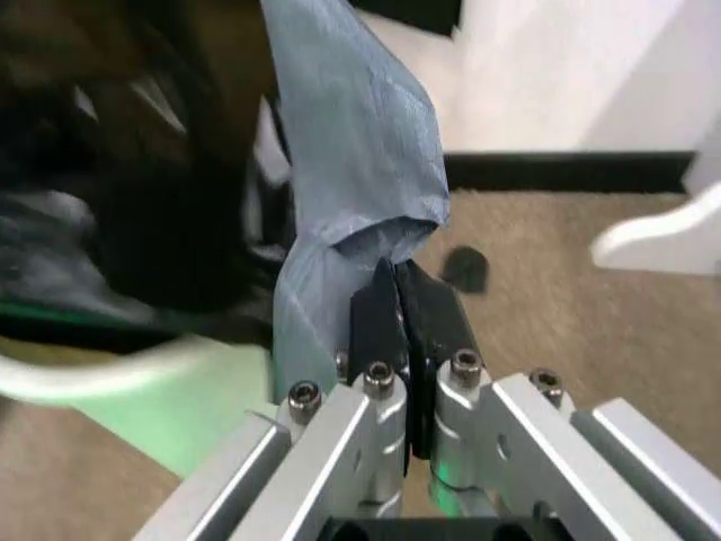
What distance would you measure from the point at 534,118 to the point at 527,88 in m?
0.037

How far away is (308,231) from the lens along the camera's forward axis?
13.2cm

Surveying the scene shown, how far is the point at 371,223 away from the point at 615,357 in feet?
1.341

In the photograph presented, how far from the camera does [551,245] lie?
490 millimetres

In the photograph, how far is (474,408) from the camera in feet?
0.276

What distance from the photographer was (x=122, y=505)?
0.391 metres

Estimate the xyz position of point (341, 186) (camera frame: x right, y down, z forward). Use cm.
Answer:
(-0.5, -2.3, 13.4)

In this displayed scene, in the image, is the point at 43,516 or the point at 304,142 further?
the point at 43,516

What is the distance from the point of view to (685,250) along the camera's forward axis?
43.3 cm

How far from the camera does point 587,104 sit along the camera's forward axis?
46.1 centimetres

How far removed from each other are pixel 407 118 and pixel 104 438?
1.552 ft

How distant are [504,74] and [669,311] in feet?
0.953

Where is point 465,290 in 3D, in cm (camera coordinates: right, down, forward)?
(14.3, 1.9, 47.0)

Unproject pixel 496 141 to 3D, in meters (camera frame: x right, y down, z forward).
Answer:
(0.196, -0.134, 0.505)

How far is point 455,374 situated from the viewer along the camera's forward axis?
3.50 inches

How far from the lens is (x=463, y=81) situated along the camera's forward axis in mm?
460

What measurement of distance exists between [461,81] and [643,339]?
0.315 m

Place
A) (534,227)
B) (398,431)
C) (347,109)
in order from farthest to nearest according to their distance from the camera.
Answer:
(534,227), (347,109), (398,431)

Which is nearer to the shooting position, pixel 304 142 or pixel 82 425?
pixel 304 142

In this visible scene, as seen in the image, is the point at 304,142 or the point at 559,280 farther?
the point at 559,280

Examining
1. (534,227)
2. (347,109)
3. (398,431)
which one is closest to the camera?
(398,431)

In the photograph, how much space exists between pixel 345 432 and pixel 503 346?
40.1 cm

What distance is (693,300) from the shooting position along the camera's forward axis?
0.431 metres
